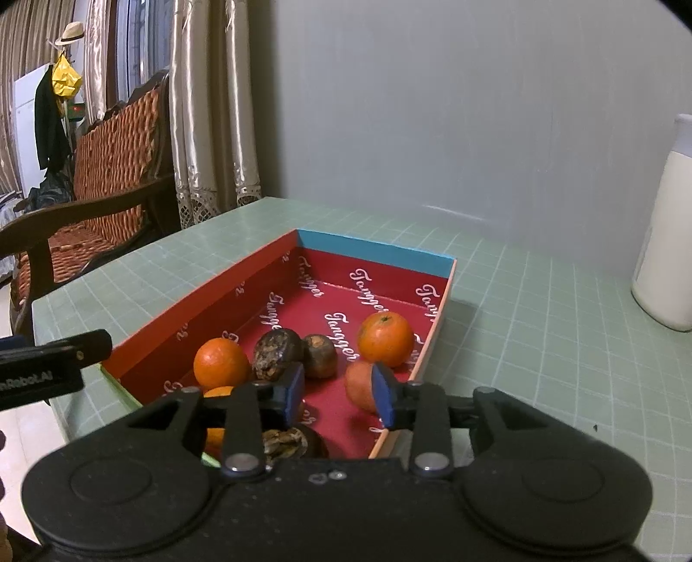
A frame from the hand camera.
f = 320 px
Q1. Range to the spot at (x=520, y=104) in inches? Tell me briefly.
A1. Depth: 14.4 in.

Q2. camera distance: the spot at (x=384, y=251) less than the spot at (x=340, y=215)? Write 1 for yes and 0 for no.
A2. 1

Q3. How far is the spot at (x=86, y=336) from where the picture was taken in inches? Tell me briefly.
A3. Looks like 5.5 in.

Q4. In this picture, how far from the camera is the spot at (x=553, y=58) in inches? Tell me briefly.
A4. 11.6 in.

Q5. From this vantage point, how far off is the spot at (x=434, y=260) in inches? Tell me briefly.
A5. The depth is 11.0 in.

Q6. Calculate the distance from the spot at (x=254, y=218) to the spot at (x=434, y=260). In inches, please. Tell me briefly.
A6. Roughly 15.1 in.

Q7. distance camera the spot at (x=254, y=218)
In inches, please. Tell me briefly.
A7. Roughly 22.0 in.

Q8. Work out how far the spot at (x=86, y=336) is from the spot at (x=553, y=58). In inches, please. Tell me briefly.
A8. About 24.1 in.

